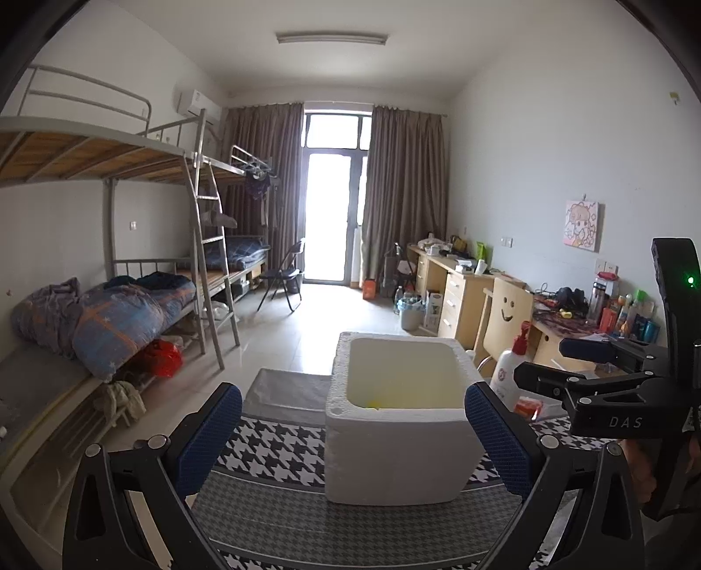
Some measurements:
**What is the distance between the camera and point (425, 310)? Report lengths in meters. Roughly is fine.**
2.69 meters.

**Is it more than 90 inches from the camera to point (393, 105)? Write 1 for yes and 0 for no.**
1

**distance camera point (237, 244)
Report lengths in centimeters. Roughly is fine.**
Looks like 326 centimeters.

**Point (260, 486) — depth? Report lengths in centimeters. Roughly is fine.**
Its depth is about 28 centimeters.

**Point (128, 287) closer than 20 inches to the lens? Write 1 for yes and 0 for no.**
0

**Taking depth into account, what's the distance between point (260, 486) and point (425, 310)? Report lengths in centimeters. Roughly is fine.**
Estimated: 256 centimeters.

